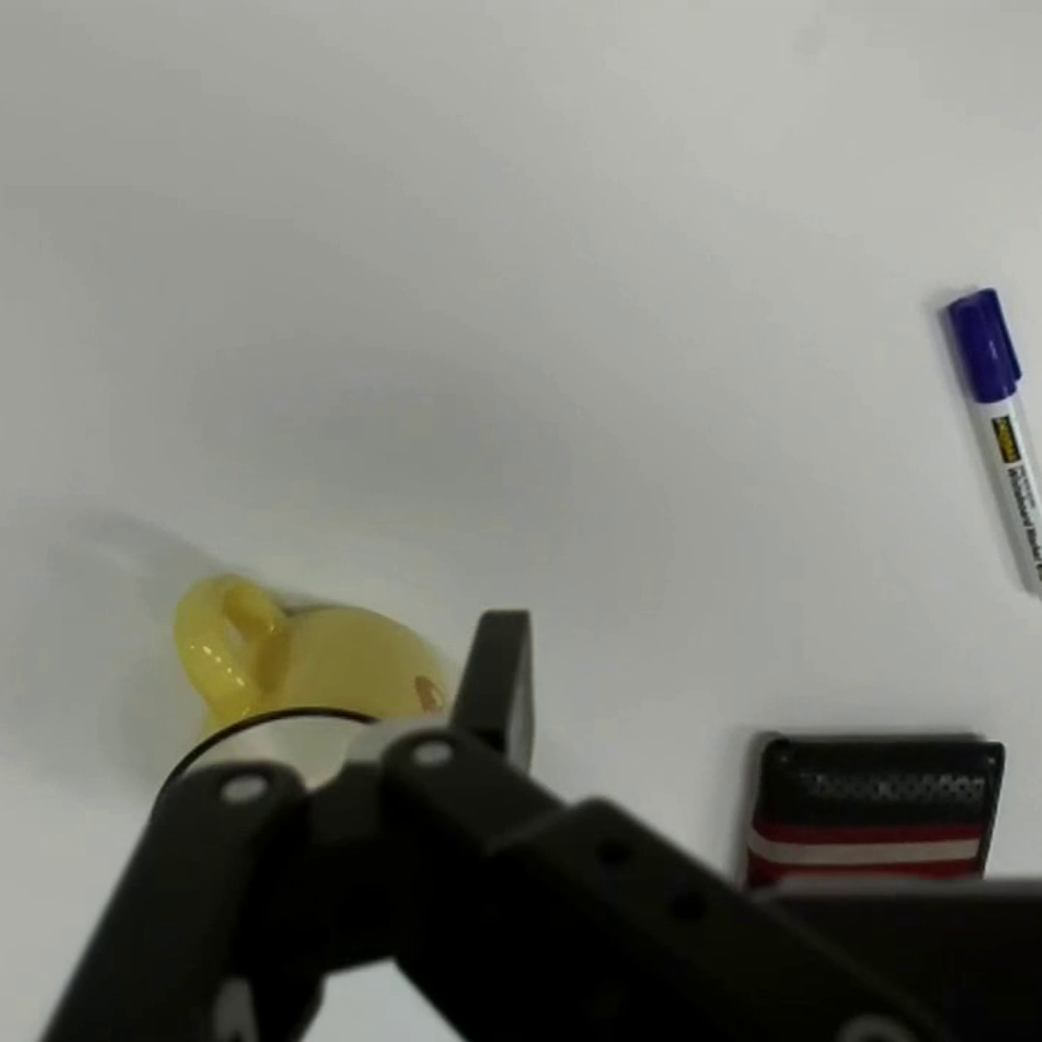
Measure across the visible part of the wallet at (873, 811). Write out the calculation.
Physical size ≈ 10.8 cm
Opposite edges: (747, 811), (996, 811)
Apparent size = 996 - 747 = 249 px
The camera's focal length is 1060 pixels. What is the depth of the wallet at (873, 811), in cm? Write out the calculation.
Distance from the camera = focal length * physical size / apparent size = 1060 * 10.8 / 249 = 46.0 cm
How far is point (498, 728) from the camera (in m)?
0.125
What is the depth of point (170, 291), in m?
0.346
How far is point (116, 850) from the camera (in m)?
0.417
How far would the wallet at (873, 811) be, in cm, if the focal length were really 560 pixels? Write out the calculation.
Distance from the camera = focal length * physical size / apparent size = 560 * 10.8 / 249 = 24.3 cm
